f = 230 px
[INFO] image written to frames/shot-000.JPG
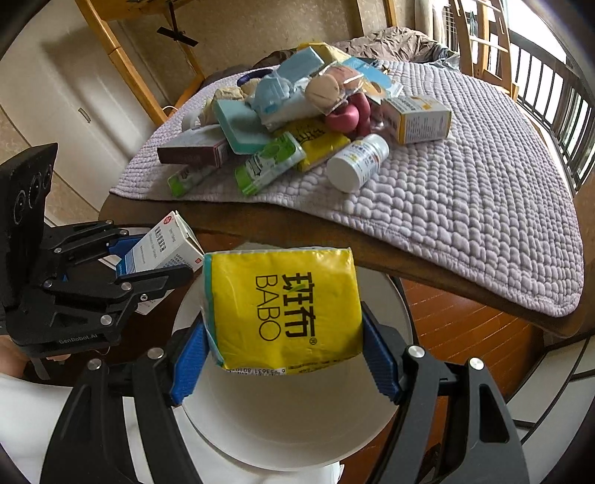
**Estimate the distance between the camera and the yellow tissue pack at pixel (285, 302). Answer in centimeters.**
9.7 cm.

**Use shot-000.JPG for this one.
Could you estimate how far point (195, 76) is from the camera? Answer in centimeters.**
170.4 cm.

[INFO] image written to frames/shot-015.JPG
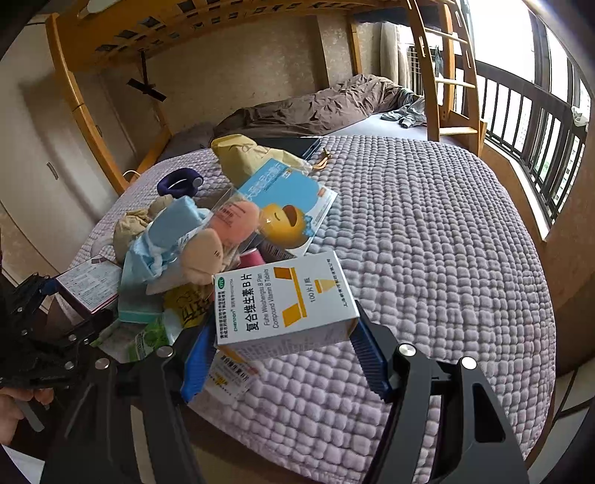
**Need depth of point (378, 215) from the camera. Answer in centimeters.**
21.9 cm.

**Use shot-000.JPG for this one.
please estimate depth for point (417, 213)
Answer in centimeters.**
15.8 cm.

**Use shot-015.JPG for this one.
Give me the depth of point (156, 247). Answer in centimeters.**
16.3 cm.

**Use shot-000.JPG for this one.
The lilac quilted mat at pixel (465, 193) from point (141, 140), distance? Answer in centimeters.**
207.7 cm.

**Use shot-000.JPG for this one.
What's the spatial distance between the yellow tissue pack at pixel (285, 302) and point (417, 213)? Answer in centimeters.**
12.9 cm.

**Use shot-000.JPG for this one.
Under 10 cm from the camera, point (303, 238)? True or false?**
False.

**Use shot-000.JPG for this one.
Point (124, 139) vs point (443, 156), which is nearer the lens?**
Point (443, 156).

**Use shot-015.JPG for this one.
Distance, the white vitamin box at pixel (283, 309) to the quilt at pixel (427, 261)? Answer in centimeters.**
14.8 cm.

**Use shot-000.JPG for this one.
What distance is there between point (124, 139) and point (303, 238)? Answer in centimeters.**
187.0 cm.

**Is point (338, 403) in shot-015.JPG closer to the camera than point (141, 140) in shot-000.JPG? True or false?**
True.

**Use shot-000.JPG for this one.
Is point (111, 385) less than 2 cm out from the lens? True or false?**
False.

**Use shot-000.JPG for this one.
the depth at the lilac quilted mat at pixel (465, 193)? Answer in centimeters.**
14.9 cm.

